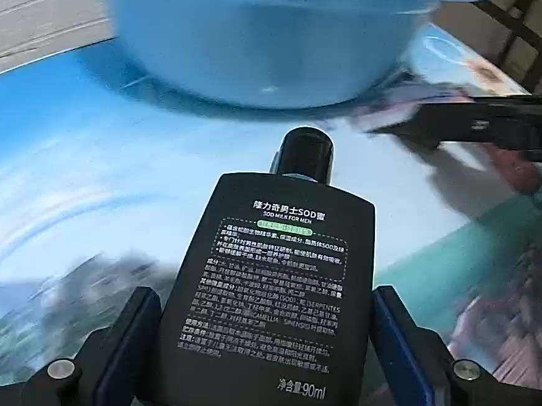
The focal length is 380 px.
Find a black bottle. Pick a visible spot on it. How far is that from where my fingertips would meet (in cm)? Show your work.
Where the fingertips would meet: at (260, 293), depth ≈ 13.1 cm
Black bottle: at (263, 329), depth ≈ 9.4 cm
Forward = object depth - fingertip depth = 9.4 - 13.1 = -3.7 cm
Right of the fingertips ≈ 0.1 cm
Down from the fingertips ≈ 0.0 cm
Total distance = √(forward² + right² + down²) = √((-3.7)² + 0.1² + 0.0²) = 3.7 cm
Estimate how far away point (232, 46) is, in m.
0.150
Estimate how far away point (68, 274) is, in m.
0.128
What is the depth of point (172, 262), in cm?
13.7
